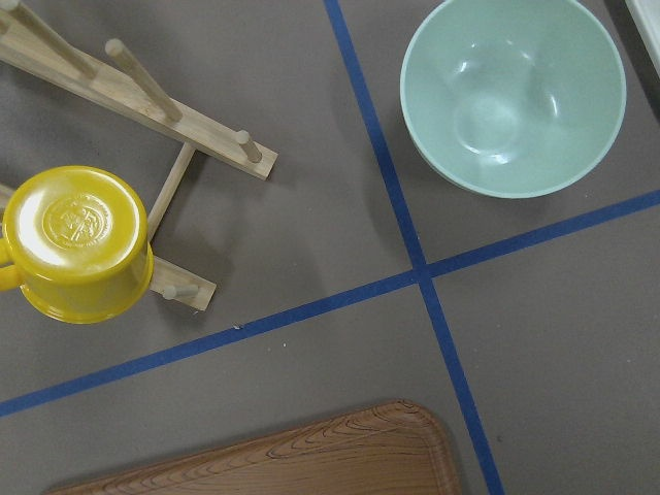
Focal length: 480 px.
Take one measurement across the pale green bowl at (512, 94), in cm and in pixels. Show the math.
Actual size ≈ 13.2 cm
Edge pixels: (400, 99), (625, 99)
Size in pixels = 625 − 400 = 225 px
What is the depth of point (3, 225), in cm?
23.2
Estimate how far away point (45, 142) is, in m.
0.351
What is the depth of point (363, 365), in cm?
33.4
